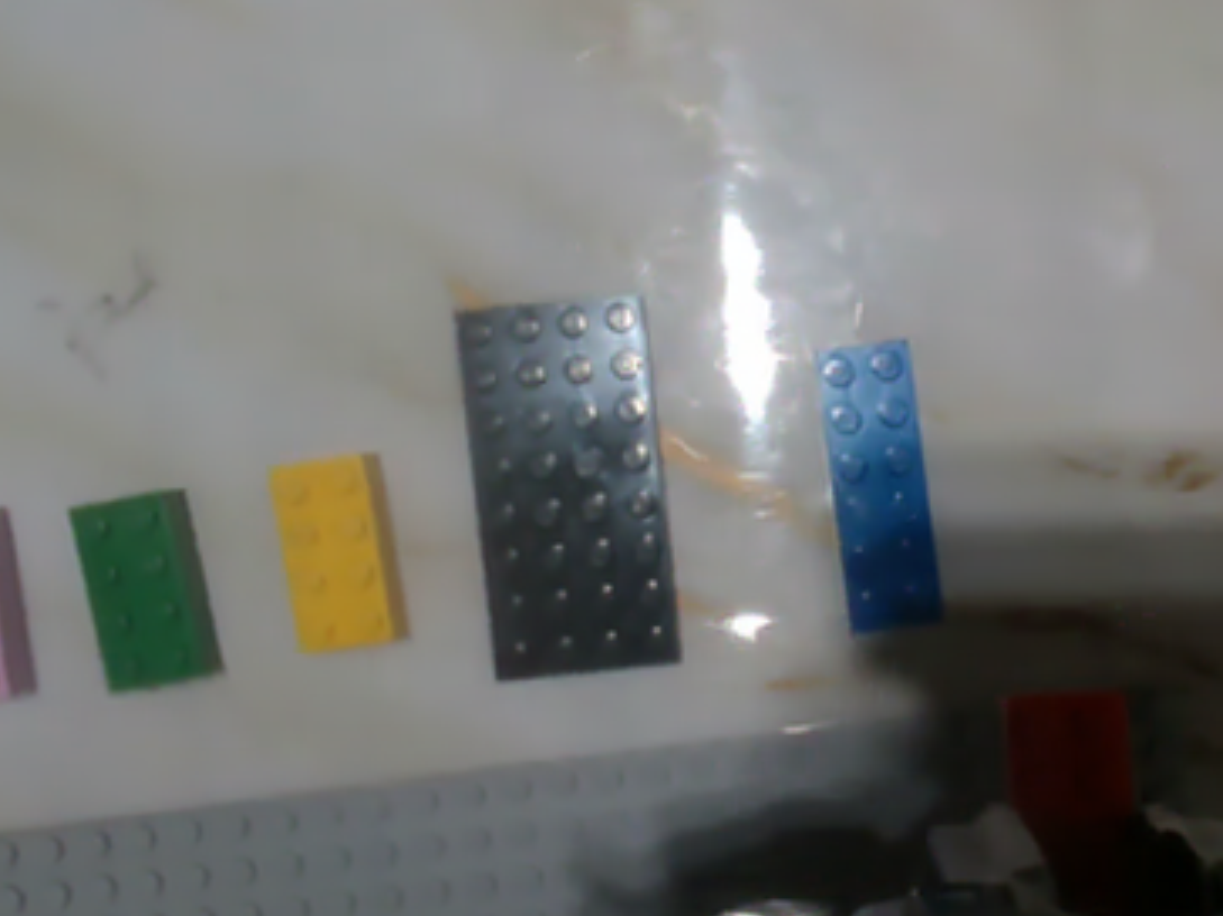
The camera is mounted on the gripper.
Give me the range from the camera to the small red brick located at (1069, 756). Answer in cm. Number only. 21.2
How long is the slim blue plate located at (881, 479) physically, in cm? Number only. 4.8
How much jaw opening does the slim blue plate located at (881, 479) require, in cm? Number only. 1.6
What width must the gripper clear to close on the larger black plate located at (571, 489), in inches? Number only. 1.2
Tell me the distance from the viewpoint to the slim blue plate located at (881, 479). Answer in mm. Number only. 259
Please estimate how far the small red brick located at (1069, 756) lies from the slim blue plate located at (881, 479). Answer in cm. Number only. 6.6
